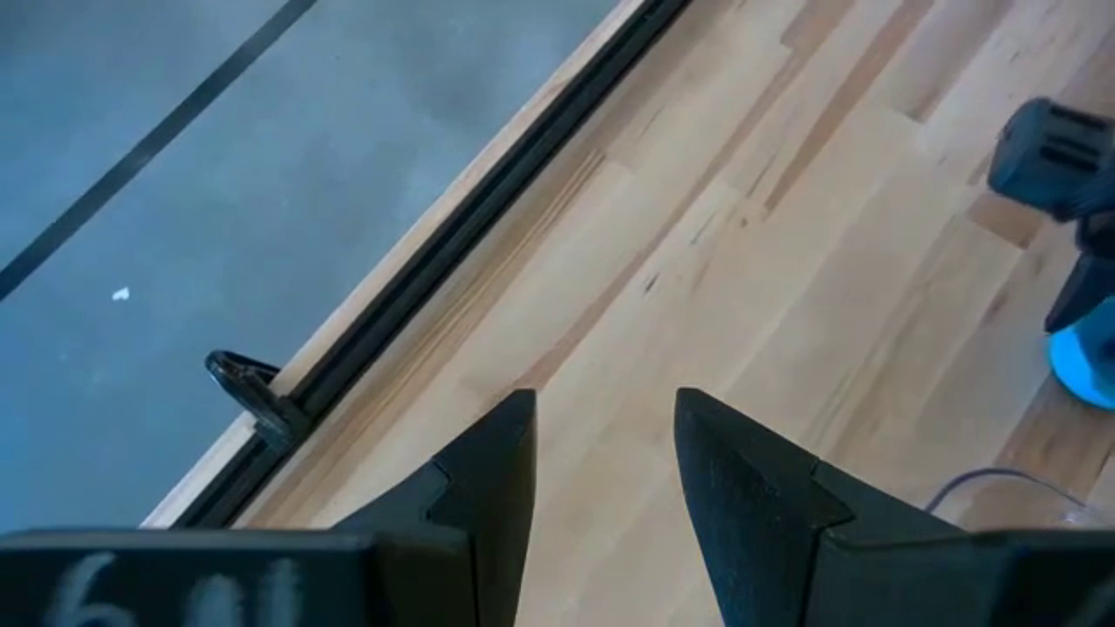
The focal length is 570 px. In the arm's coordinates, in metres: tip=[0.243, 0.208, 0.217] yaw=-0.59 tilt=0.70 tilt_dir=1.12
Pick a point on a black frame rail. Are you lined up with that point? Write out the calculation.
Black frame rail: pixel (288, 415)
Where the gripper would land if it went straight down: (628, 487)
Error right in the image ≈ -0.195 m
Error up in the image ≈ 0.039 m
Image right, in the arm's axes = (cos(yaw), sin(yaw)) = (cos(-0.59), sin(-0.59)) = (0.831, -0.556)
Image up, in the arm's axes = (-sin(yaw), cos(yaw)) = (0.556, 0.831)
Move = error right × image right + error up × image up = -0.195 × (0.831, -0.556) + 0.039 × (0.556, 0.831) = (-0.140, 0.141) m
New position = tip + move = (0.243, 0.208) + (-0.140, 0.141) = (0.103, 0.349) m
Distance to move = √((-0.140)² + 0.141²) = 0.199 m
Lined up (within 0.02 m)? 0.199 ≥ 0.02, so no
